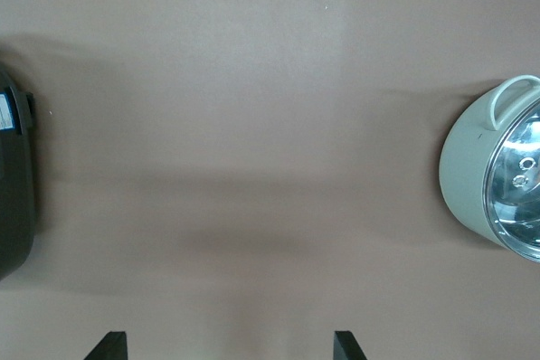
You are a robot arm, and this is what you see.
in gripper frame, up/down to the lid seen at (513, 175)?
0.077 meters up

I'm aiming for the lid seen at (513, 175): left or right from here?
right

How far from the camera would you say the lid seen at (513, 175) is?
0.436 meters

